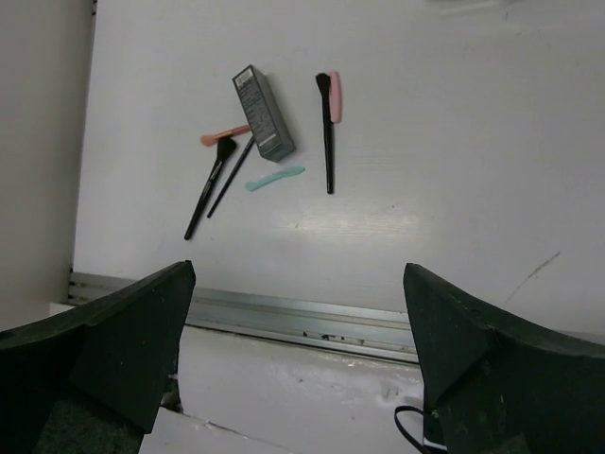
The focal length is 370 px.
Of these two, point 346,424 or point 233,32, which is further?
point 233,32

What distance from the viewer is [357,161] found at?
1.701 feet

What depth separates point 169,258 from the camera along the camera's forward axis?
2.196 ft

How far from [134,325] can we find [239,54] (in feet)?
2.031

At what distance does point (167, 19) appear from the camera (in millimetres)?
717

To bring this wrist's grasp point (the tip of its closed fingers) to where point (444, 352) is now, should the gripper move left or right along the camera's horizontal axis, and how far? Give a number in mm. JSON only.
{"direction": "right", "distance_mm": 44}

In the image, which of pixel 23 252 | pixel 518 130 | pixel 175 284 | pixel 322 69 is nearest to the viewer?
pixel 175 284

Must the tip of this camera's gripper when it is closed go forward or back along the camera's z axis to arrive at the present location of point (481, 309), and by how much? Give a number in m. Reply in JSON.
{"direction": "back", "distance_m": 0.054}

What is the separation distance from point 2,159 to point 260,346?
65.2cm

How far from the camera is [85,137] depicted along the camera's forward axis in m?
0.811

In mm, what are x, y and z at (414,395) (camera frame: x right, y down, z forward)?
(128, 213, 457)

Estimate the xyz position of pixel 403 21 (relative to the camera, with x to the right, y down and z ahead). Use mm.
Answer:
(126, -277, 503)

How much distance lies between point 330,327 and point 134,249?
423 millimetres

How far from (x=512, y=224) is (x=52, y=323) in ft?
1.477

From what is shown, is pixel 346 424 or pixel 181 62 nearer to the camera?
pixel 346 424

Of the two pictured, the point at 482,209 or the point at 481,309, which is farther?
the point at 482,209

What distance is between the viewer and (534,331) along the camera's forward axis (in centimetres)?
8.2

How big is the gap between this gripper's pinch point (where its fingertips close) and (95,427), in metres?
0.083

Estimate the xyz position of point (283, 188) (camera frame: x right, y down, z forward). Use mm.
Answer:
(-43, -54, 570)

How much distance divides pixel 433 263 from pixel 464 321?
391 millimetres

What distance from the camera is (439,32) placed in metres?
0.480

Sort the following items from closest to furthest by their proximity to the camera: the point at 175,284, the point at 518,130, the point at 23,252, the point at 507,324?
1. the point at 507,324
2. the point at 175,284
3. the point at 518,130
4. the point at 23,252

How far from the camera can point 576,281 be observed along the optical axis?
0.395m

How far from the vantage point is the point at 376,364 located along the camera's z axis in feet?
1.581

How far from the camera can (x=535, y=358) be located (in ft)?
0.203

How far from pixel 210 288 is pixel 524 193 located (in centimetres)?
48.1

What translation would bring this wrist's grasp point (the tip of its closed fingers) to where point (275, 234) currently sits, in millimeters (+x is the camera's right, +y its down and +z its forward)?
(-48, -4, 422)
